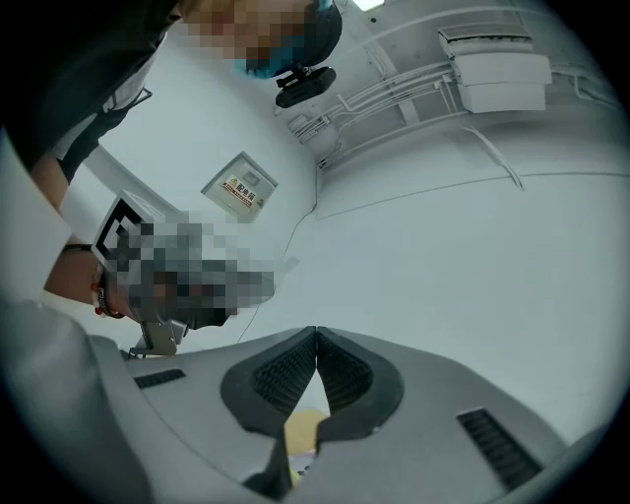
Can you tell me whether the spot at (361, 282) or the spot at (425, 130) is closer to the camera?
[A] the spot at (425, 130) [B] the spot at (361, 282)
B
Depth estimate for the spot at (409, 159), please.
[A] 112.6 centimeters [B] 510.8 centimeters [C] 186.4 centimeters [D] 308.5 centimeters
A
The spot at (245, 225) vs the spot at (319, 177): is the first one farther from the camera?
[A] Yes [B] No
B
is the camera less than 62 centimeters away from the spot at (254, 144)
[A] Yes [B] No
B
Now find how far the spot at (354, 233) is from the spot at (254, 144).
[A] 48.1 centimeters [B] 131.6 centimeters [C] 79.6 centimeters
B
